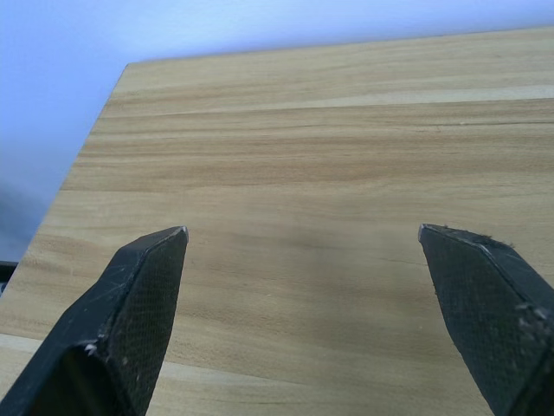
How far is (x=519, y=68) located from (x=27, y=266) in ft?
0.988

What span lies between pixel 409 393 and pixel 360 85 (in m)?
0.170

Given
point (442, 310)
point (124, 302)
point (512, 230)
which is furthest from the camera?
point (512, 230)

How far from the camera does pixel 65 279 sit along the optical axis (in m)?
0.176

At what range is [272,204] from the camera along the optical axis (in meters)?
0.178

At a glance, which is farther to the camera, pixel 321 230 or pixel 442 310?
pixel 321 230

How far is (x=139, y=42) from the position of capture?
27.3 centimetres

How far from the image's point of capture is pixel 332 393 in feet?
0.414

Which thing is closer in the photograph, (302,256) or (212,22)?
(302,256)

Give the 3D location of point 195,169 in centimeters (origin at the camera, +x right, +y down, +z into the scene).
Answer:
(-4.9, -2.2, 20.2)

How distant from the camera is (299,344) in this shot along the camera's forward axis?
13.8cm

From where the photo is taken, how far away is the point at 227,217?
0.179m

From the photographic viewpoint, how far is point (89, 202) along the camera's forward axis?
0.205m

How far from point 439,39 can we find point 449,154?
0.323 ft

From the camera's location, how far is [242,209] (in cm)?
17.9

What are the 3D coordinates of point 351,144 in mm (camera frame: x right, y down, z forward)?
(41, -35, 189)

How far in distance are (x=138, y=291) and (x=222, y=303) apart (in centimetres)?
9.2

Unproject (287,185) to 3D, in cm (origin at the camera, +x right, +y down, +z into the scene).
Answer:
(0.6, -1.1, 18.3)

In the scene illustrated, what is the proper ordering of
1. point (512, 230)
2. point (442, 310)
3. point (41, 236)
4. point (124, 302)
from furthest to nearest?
point (41, 236) > point (512, 230) > point (442, 310) > point (124, 302)

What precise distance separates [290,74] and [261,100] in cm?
2.6

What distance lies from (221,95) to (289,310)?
0.517ft

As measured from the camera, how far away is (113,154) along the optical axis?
8.91 inches

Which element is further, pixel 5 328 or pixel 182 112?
pixel 182 112
